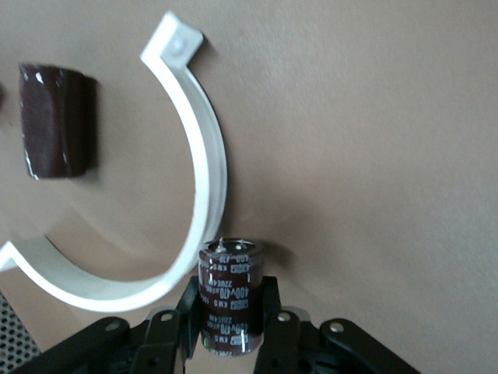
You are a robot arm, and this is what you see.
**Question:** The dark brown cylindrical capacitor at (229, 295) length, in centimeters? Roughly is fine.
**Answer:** Approx. 5 centimeters

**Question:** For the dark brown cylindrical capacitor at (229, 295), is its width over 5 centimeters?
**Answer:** No

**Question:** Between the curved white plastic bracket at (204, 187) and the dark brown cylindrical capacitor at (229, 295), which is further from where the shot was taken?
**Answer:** The curved white plastic bracket

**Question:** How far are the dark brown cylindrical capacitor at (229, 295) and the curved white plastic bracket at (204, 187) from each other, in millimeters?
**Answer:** Approx. 52 millimeters

